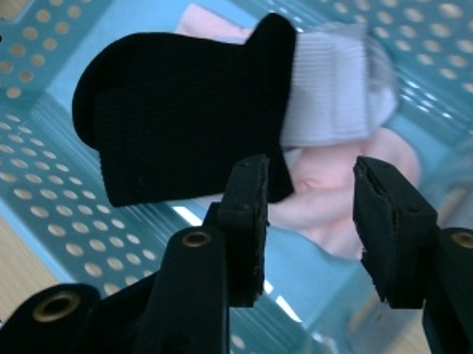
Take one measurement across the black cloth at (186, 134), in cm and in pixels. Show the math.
Actual size ~ 9.9 cm
Edge pixels: (183, 37), (188, 195)
Size in pixels = sqrt((188 - 183)**2 + (195 - 37)**2) = 158 px
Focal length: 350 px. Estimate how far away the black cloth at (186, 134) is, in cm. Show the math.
Distance = focal length * actual size / size in pixels = 350 * 9.9 / 158 = 21.9 cm
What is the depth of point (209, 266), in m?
0.06
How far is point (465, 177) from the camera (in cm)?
15.0
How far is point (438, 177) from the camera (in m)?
0.19
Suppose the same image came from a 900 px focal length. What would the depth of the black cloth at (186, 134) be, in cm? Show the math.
Distance = focal length * actual size / size in pixels = 900 * 9.9 / 158 = 56.4 cm
